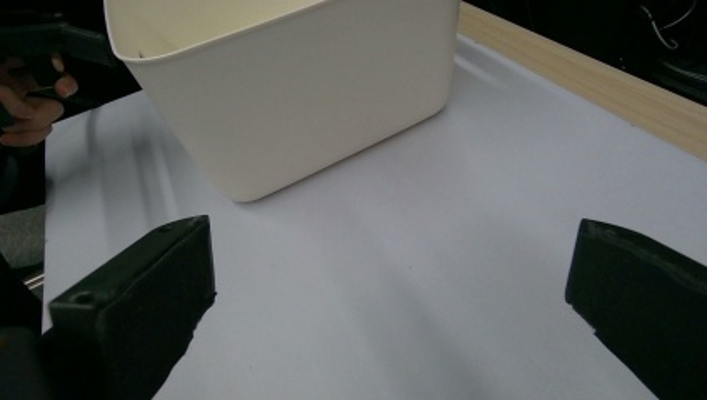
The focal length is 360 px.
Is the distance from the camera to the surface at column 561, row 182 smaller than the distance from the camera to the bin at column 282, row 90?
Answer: no
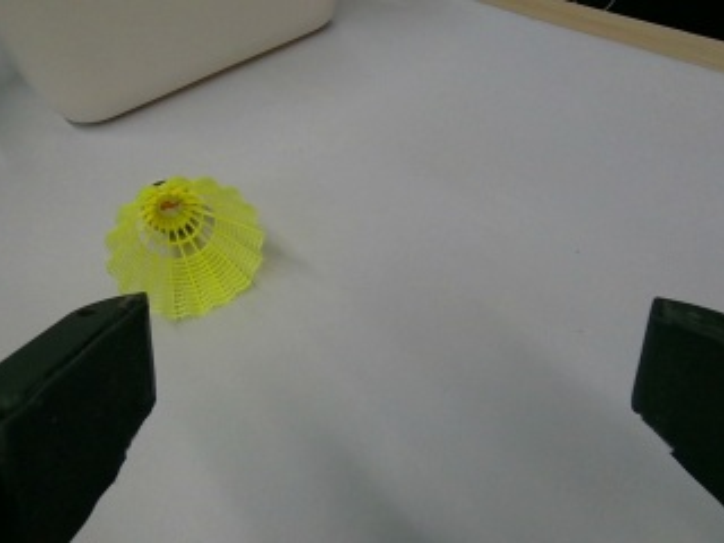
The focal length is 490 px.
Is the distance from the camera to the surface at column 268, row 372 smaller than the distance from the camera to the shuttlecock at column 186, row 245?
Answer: yes
